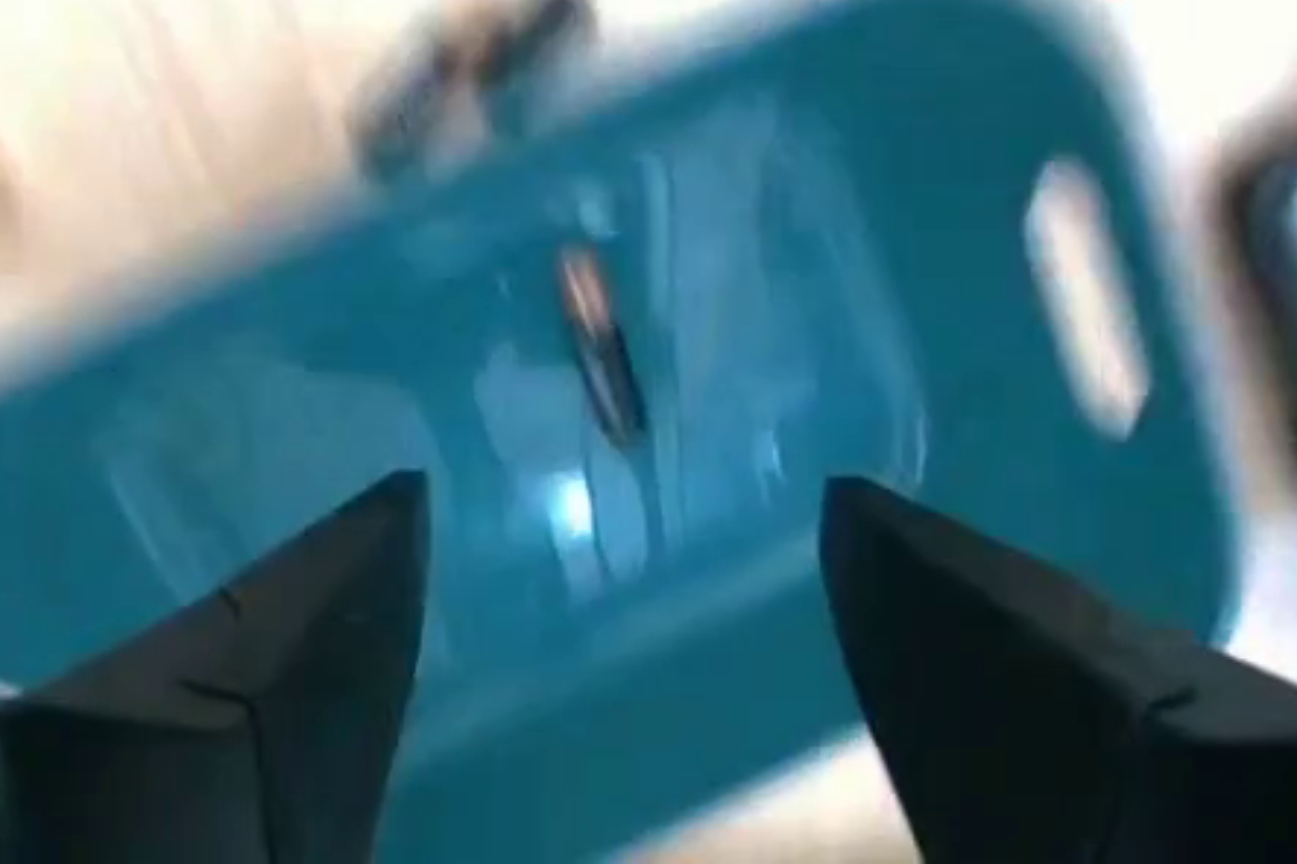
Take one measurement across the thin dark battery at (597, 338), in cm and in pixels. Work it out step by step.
True size ≈ 4.9 cm
Edge pixels: (571, 243), (627, 449)
Size in pixels = √((627 - 571)² + (449 - 243)²) = 213 px
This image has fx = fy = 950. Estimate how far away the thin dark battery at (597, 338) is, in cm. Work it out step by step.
Distance from the camera = focal length · true size / size in pixels = 950 · 4.9 / 213 = 21.9 cm
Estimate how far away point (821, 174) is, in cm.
21.4
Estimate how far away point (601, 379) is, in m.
0.214
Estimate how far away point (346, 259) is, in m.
0.202
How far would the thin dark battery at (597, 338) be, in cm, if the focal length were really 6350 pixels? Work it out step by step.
Distance from the camera = focal length · true size / size in pixels = 6350 · 4.9 / 213 = 146.1 cm
